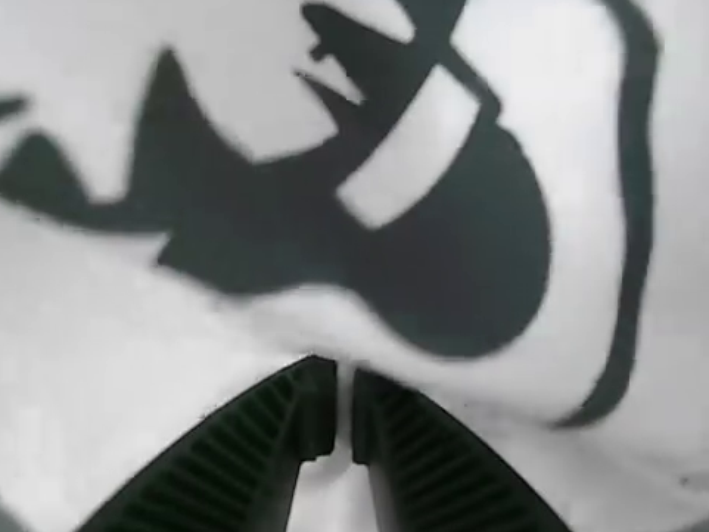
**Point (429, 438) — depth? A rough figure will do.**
It's 11 cm away.

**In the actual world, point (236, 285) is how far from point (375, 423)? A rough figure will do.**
approx 5 cm

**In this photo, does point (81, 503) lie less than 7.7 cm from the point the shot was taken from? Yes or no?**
No.

